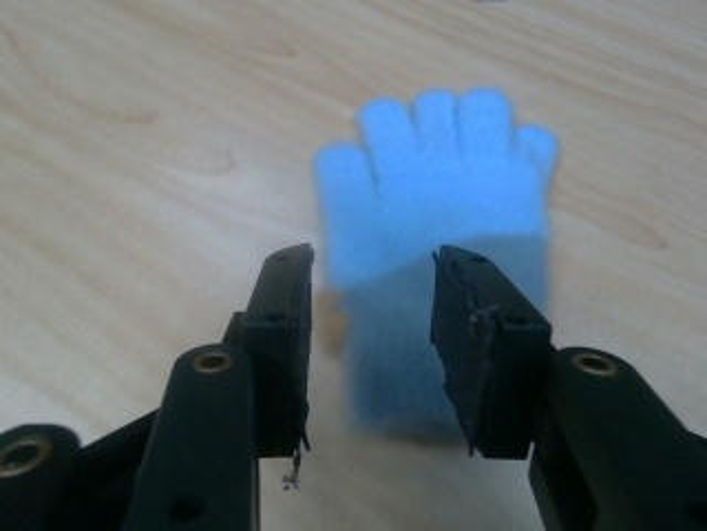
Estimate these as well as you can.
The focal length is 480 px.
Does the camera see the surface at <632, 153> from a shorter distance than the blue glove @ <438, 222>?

Nope.

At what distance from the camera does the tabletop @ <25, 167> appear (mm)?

Roughly 175 mm.

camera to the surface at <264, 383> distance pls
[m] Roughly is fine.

It's 0.08 m away.

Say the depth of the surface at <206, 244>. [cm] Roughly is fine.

I'd say 16 cm.

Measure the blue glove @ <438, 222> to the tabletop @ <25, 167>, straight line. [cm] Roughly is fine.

About 16 cm.

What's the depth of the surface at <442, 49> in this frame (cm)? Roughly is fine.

Its depth is about 21 cm.

